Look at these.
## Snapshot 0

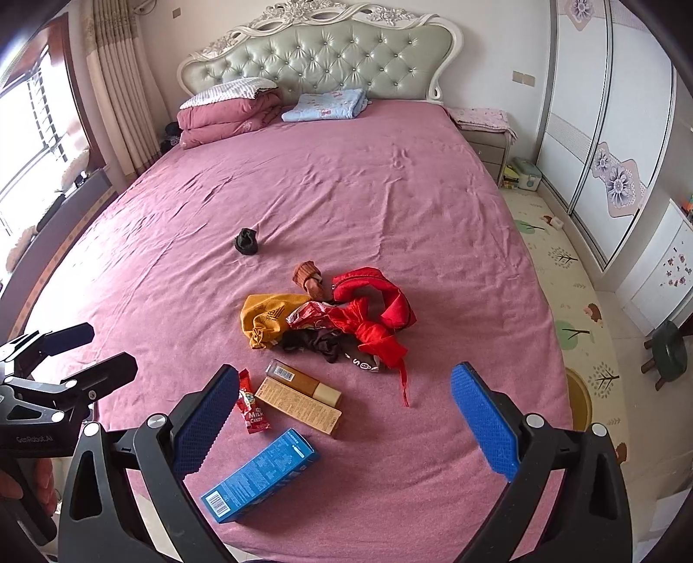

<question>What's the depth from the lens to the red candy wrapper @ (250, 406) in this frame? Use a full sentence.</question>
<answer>The range from the camera to the red candy wrapper @ (250, 406) is 34.4 cm.</answer>
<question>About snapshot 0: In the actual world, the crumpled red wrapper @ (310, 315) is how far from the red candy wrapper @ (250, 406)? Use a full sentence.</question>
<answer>Measured in 3D, the distance from the crumpled red wrapper @ (310, 315) to the red candy wrapper @ (250, 406) is 17.1 cm.</answer>
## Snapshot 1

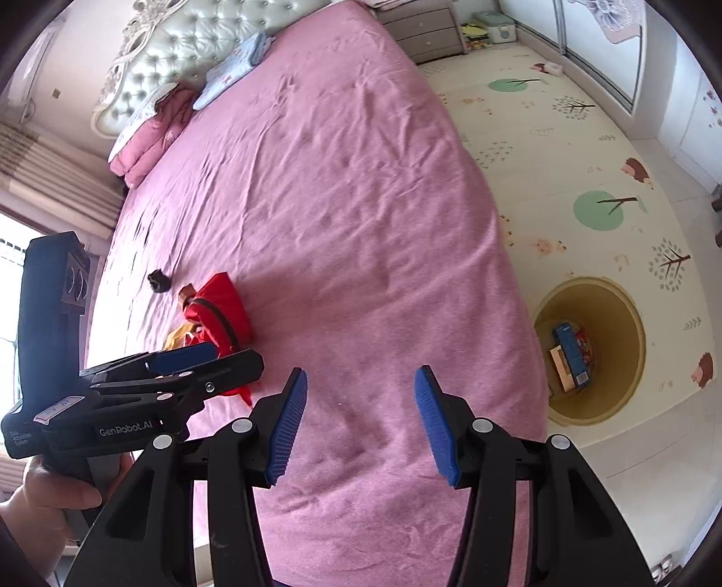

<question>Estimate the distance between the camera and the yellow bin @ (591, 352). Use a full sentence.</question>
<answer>The range from the camera to the yellow bin @ (591, 352) is 54.6 cm.</answer>
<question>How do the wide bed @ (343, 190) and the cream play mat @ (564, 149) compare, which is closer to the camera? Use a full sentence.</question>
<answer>Of the wide bed @ (343, 190) and the cream play mat @ (564, 149), the one in front from the camera's view is the wide bed.</answer>
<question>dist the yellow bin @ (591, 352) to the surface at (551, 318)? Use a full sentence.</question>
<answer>The yellow bin @ (591, 352) and the surface at (551, 318) are 16.5 cm apart.</answer>
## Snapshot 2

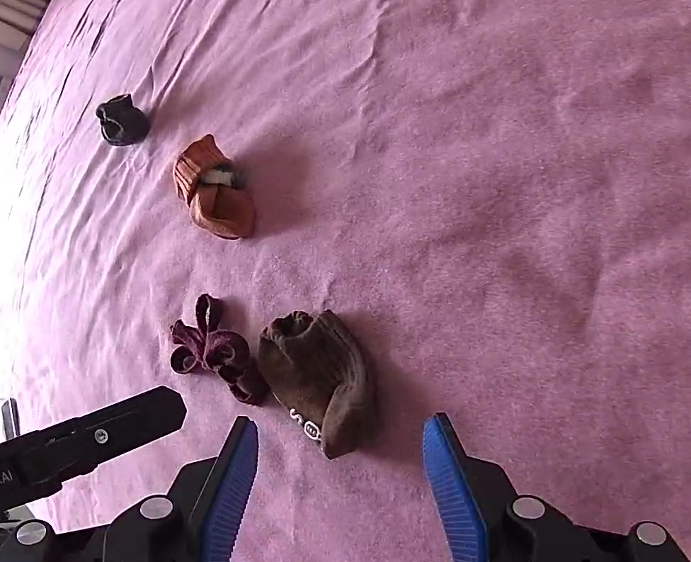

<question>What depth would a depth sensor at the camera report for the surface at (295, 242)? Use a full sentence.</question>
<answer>The camera is separated from the surface at (295, 242) by 28.6 cm.</answer>
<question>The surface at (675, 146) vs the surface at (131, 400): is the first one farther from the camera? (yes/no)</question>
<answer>Yes.</answer>
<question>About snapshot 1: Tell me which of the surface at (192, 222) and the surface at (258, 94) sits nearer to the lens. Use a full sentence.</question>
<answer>Measured from the camera, the closer of the surface at (192, 222) and the surface at (258, 94) is the surface at (192, 222).</answer>
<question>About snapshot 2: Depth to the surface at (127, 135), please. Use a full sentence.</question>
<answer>The surface at (127, 135) is at a depth of 41.0 cm.</answer>
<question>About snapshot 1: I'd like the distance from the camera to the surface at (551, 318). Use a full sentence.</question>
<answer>Relative to the camera, the surface at (551, 318) sits at a depth of 60.8 cm.</answer>
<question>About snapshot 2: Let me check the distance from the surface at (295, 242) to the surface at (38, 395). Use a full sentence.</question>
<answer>Measured point to point, the surface at (295, 242) and the surface at (38, 395) are 48.9 cm apart.</answer>
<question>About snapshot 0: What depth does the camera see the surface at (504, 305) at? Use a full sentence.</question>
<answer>The image puts the surface at (504, 305) at a depth of 44.7 cm.</answer>
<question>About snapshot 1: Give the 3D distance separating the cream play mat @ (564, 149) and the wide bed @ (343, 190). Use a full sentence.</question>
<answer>The distance of the cream play mat @ (564, 149) from the wide bed @ (343, 190) is about 94.9 cm.</answer>
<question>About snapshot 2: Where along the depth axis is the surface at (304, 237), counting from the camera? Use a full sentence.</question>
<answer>Looking through the camera, the surface at (304, 237) is about 28.4 cm away.</answer>
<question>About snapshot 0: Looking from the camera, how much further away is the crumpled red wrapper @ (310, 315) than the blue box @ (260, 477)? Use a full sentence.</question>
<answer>Along the depth axis, the crumpled red wrapper @ (310, 315) lies beyond the blue box @ (260, 477) by 16.0 cm.</answer>
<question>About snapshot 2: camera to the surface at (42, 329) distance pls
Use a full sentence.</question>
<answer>The camera is separated from the surface at (42, 329) by 50.5 cm.</answer>
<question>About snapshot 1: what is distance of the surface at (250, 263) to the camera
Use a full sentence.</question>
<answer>In camera coordinates, the surface at (250, 263) has a depth of 42.1 cm.</answer>
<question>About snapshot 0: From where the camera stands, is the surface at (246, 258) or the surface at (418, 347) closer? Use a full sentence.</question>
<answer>Out of the surface at (246, 258) and the surface at (418, 347), closest to the camera is the surface at (418, 347).</answer>
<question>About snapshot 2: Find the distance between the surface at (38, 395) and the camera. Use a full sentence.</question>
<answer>The surface at (38, 395) lies at roughly 49.1 cm from the camera.</answer>
